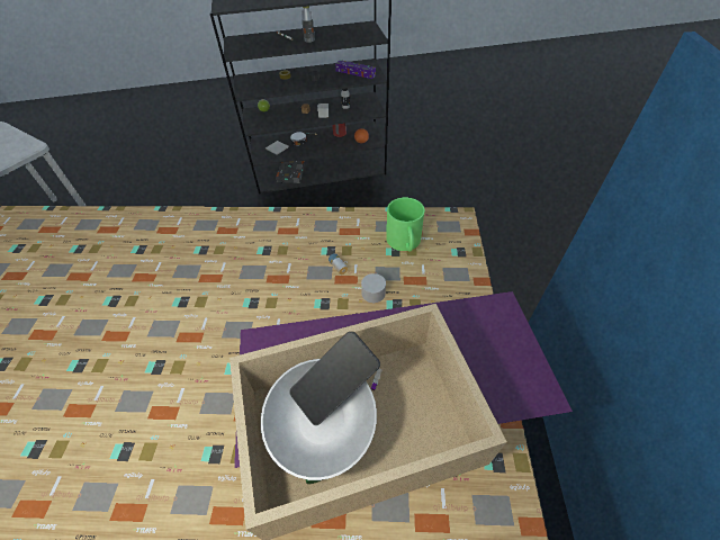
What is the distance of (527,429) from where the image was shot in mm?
1373

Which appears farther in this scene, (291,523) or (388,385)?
(388,385)

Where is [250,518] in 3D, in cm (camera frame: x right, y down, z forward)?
(-14.6, 33.0, 53.7)

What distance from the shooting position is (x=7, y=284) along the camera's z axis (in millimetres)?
967

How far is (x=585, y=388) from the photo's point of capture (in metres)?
1.116

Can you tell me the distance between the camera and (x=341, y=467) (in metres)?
0.607

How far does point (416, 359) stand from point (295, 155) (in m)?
1.599

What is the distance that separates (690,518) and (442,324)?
0.582 metres

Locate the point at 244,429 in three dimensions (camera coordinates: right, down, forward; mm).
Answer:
(-175, 241, 612)

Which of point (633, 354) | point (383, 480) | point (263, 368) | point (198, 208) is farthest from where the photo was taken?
point (198, 208)

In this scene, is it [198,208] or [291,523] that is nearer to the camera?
[291,523]

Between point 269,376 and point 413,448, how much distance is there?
0.943 feet

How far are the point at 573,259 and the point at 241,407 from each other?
1020 millimetres

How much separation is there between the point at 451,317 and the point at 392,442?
296 millimetres

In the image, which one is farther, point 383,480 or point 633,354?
point 633,354

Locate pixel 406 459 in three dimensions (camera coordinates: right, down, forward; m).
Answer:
(0.080, 0.323, 0.688)

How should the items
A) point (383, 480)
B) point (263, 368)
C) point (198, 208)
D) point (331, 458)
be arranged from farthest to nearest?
point (198, 208) → point (263, 368) → point (331, 458) → point (383, 480)

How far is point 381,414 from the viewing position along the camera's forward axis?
739 mm

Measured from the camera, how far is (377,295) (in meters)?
0.885

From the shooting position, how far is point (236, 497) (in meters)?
0.660

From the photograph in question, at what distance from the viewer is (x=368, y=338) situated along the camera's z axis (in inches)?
29.47

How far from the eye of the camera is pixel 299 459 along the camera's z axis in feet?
2.065

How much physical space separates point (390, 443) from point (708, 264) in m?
0.638
